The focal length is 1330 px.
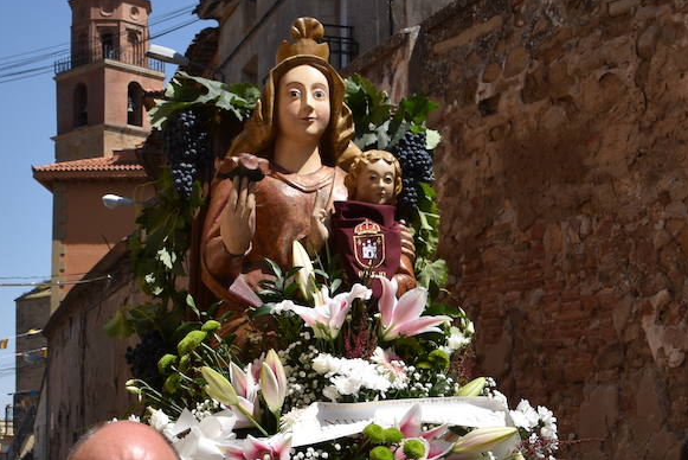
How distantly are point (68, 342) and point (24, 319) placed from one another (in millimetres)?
26714

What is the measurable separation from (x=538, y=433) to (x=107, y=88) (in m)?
54.0

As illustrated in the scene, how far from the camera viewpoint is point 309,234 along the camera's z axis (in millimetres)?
4450

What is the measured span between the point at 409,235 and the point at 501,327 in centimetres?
431

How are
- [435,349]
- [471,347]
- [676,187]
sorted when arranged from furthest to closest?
[471,347]
[676,187]
[435,349]

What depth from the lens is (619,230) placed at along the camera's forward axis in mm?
7735

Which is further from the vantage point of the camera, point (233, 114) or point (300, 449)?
point (233, 114)

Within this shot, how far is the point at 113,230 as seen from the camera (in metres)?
42.0

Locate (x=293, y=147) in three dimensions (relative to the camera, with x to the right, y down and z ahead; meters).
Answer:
(-0.18, -0.29, 4.73)

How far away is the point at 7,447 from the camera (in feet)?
225

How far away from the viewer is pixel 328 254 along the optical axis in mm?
4459

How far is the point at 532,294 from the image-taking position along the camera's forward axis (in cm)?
855

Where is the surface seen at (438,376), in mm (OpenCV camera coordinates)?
(261, 405, 3659)

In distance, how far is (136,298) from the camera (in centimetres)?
1967

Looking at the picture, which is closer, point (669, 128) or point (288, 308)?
point (288, 308)

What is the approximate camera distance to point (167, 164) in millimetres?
5043

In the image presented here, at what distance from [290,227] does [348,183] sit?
31 cm

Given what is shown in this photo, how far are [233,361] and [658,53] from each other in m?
4.45

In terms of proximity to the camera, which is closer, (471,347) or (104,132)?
(471,347)

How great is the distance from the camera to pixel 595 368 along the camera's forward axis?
25.8ft

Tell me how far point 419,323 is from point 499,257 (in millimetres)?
5336

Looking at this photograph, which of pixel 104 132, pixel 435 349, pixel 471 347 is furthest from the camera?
pixel 104 132

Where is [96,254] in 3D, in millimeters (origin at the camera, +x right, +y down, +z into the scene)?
(-8094, 795, 43122)
